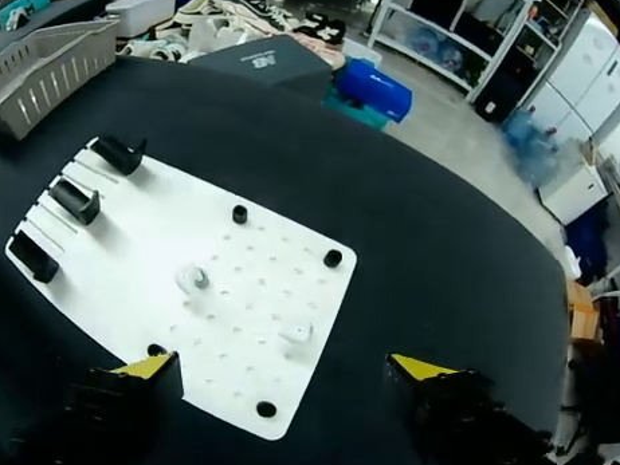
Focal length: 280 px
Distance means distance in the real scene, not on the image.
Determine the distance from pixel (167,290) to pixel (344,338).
approx. 13.6 cm

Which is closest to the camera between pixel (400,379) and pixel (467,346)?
pixel (400,379)

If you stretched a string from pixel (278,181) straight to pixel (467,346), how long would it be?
approx. 24.0 cm

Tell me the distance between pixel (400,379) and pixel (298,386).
approx. 10.5 cm

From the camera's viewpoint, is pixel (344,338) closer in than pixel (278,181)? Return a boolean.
true

